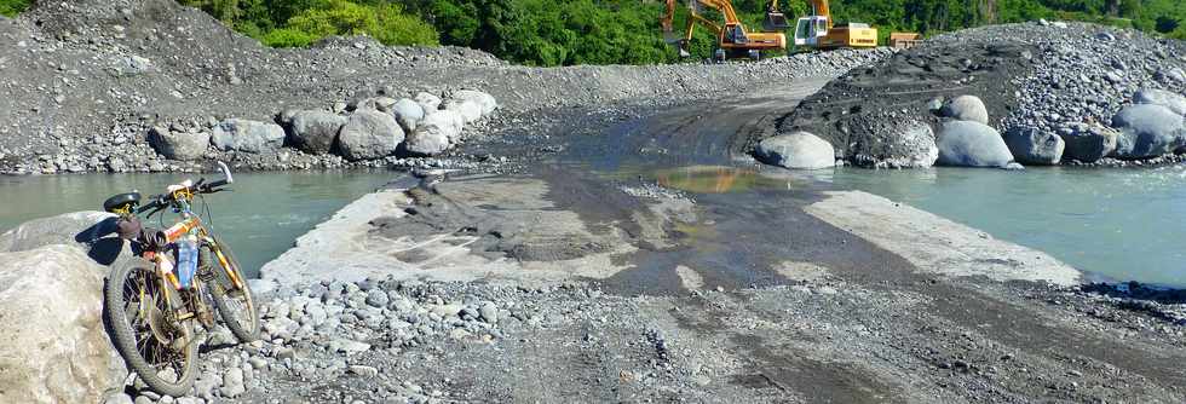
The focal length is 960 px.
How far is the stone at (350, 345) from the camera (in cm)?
686.3
